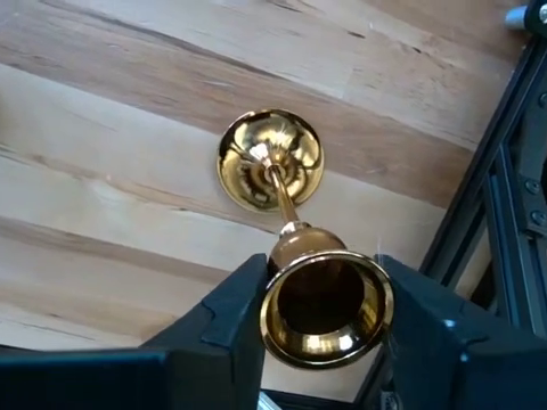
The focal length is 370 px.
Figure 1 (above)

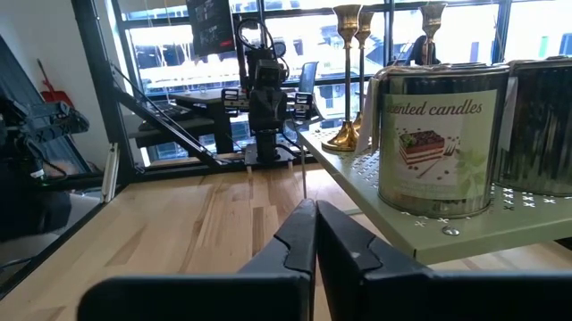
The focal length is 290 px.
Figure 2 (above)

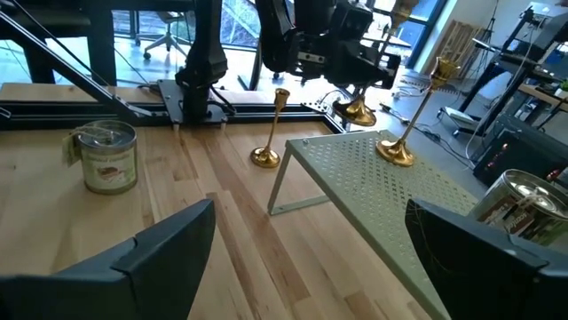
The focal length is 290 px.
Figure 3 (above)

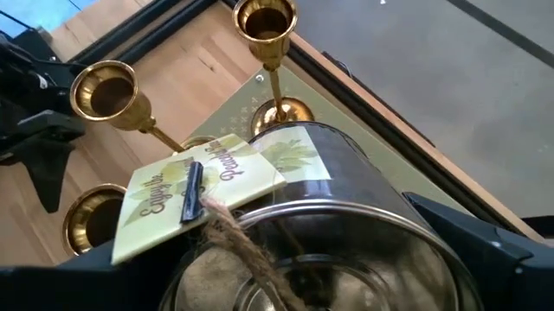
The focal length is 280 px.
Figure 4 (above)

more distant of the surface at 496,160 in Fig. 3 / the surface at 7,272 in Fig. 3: the surface at 496,160 in Fig. 3
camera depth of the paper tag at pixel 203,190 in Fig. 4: 7.2cm
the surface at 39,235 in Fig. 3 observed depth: 36.8cm
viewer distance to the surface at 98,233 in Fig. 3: 39.1cm
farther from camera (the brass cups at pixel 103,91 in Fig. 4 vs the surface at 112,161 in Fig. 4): the surface at 112,161 in Fig. 4
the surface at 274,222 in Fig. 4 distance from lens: 6.5cm
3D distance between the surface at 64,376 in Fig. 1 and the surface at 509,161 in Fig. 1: 23.1cm
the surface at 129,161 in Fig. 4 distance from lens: 46.2cm
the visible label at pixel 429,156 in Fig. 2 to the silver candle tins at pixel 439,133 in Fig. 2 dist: 1.5cm
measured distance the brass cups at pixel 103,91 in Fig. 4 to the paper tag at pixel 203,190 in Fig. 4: 11.0cm
